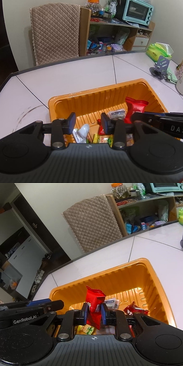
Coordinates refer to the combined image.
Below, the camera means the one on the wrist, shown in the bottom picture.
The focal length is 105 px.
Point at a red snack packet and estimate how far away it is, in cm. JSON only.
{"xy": [94, 302], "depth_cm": 14.1}
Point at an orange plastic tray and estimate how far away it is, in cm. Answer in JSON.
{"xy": [153, 273], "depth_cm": 18.1}
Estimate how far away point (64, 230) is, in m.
1.140
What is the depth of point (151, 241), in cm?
33.8
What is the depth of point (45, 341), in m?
0.048
